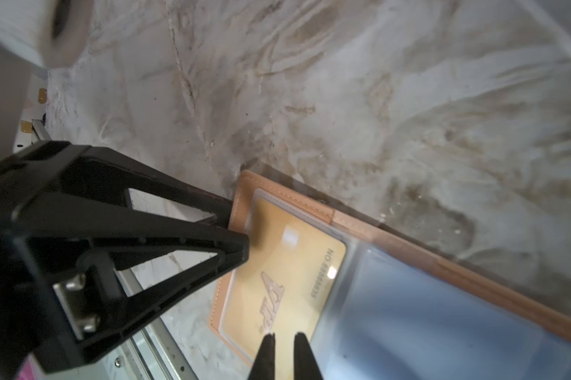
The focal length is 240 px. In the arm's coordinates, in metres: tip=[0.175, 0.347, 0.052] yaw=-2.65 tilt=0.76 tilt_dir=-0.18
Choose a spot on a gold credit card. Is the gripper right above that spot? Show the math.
Gold credit card: at (281, 285)
Going straight down, the gripper lands at: (317, 319)
Gap right in the picture ≈ -0.020 m
Gap up in the picture ≈ 0.013 m
Picture right, in the arm's axes = (cos(yaw), sin(yaw)) = (cos(-2.65), sin(-2.65)) = (-0.882, -0.472)
Picture up, in the arm's axes = (-sin(yaw), cos(yaw)) = (0.472, -0.882)
Move = gap right · picture right + gap up · picture up = -0.020 · (-0.882, -0.472) + 0.013 · (0.472, -0.882) = (0.024, -0.002) m
New position = tip + move = (0.175, 0.347) + (0.024, -0.002) = (0.199, 0.345) m
Distance to move = √(0.024² + (-0.002)²) = 0.024 m
Lined up (within 0.02 m)? 0.024 ≥ 0.02, so no
